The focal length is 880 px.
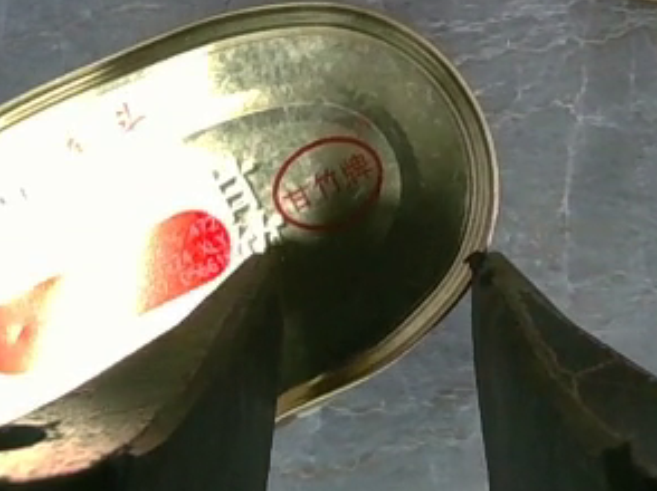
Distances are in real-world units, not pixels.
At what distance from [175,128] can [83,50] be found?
0.170 feet

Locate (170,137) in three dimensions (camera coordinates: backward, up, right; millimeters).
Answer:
(-151, 19, -27)

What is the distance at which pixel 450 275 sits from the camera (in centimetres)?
15.3

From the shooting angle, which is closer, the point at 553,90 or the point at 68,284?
the point at 68,284

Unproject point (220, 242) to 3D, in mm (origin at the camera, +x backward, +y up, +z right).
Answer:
(-153, 1, -19)

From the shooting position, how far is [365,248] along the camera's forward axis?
152 millimetres

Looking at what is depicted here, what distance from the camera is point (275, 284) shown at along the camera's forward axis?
0.490ft

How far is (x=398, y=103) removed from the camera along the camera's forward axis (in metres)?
0.148

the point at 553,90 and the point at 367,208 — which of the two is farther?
the point at 553,90

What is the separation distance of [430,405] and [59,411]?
0.122 m

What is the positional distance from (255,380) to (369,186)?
0.152 feet

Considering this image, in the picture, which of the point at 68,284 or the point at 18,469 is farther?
the point at 68,284

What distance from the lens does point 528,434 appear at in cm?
9.3

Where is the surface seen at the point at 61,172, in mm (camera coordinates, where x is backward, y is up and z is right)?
(-153, 13, -46)

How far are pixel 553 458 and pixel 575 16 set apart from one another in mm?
126

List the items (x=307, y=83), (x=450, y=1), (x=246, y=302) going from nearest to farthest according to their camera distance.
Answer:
(x=246, y=302) → (x=307, y=83) → (x=450, y=1)

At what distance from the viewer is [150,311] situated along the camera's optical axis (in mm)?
156

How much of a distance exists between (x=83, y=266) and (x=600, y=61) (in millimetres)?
113

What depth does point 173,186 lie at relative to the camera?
152 millimetres

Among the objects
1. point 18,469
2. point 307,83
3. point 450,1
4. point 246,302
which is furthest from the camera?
point 450,1

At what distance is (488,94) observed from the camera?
185 millimetres

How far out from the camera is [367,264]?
0.153 m

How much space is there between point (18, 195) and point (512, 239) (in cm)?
10.1
